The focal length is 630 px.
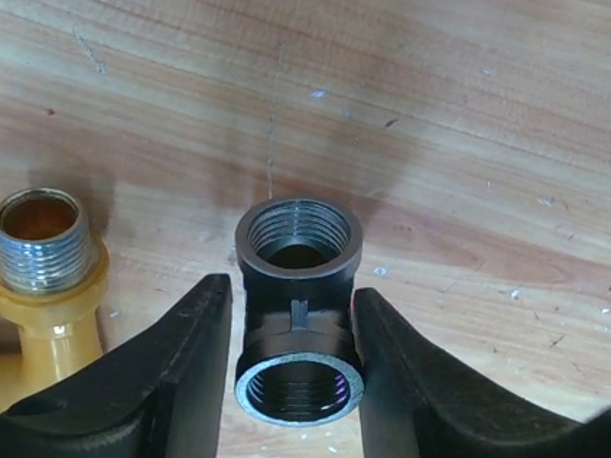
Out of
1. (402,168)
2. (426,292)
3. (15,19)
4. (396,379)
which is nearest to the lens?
(396,379)

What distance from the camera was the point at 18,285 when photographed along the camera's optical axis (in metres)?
0.135

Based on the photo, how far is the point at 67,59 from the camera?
0.410 ft

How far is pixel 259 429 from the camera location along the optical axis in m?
0.219

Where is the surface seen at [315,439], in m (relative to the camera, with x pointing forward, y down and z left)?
(0.225, 0.076, -0.003)

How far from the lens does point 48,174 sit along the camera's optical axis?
144mm

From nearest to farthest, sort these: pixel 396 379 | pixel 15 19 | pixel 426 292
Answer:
1. pixel 396 379
2. pixel 15 19
3. pixel 426 292

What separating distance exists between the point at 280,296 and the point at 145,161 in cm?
4.7

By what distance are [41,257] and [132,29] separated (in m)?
0.051

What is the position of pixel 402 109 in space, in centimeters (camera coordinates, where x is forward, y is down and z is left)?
(13.5, -2.6, -2.1)

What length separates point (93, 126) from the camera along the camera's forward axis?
13.6 centimetres

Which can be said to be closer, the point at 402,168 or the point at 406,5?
the point at 406,5

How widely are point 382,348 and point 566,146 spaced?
73mm

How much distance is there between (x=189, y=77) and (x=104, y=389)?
71mm

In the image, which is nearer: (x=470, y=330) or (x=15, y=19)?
(x=15, y=19)

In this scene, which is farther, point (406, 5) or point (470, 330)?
point (470, 330)

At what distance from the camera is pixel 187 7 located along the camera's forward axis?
11.9cm

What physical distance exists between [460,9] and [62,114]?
0.281 feet

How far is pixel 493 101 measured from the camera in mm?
135

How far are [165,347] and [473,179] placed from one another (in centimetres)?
8.5

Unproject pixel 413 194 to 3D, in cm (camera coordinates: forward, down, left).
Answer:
(15.1, -0.8, -2.6)

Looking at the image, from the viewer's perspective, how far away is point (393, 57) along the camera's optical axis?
0.127m

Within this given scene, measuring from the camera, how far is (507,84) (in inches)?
5.20
